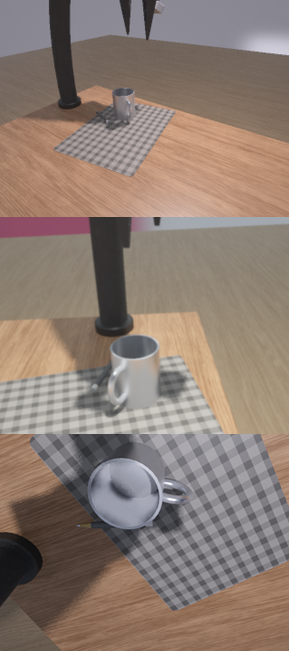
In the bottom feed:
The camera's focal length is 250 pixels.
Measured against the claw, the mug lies left.
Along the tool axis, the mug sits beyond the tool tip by 0.27 m.
